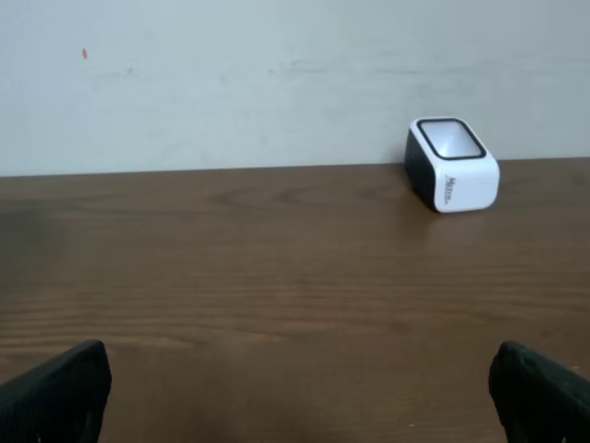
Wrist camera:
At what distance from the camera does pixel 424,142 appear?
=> 492 mm
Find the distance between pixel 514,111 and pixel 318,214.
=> 367 mm
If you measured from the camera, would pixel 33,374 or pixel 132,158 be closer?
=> pixel 33,374
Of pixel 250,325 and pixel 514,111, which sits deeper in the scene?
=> pixel 514,111
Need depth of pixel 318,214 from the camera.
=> 492 mm
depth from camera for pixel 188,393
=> 278 mm
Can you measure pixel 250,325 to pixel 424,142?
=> 314 mm
